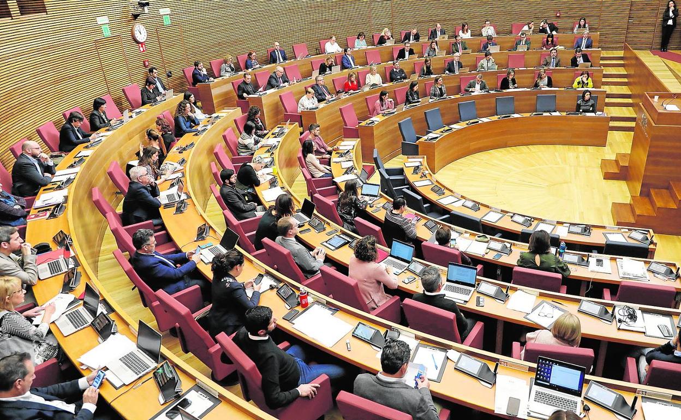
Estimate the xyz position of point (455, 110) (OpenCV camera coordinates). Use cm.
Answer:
(274, -238, 1108)

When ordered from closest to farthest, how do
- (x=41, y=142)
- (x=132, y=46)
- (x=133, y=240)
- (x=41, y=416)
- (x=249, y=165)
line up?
(x=41, y=416), (x=133, y=240), (x=249, y=165), (x=41, y=142), (x=132, y=46)

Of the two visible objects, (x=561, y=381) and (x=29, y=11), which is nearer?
(x=561, y=381)

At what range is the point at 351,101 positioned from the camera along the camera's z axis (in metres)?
10.7

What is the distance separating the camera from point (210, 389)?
3.02 m

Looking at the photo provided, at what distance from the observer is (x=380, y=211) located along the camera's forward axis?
6324mm

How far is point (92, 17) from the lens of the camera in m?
9.05

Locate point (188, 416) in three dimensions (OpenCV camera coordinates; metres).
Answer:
(-0.94, 1.27, 2.86)

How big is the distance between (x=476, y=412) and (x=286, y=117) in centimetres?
774

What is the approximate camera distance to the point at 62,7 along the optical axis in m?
8.35

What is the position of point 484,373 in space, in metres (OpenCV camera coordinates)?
(0.99, 1.13, 3.21)

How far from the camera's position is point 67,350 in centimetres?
335

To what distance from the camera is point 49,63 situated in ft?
26.2

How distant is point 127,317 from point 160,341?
651 mm

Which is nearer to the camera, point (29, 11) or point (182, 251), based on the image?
point (182, 251)

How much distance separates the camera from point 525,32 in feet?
46.1

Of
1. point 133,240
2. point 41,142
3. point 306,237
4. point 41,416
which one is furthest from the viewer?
point 41,142

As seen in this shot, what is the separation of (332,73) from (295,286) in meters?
8.45

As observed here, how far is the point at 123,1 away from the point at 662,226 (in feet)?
36.2

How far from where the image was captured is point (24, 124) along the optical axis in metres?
7.34

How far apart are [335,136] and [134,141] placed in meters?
4.25

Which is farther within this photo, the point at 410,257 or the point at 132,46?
the point at 132,46

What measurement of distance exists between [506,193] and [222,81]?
22.8ft
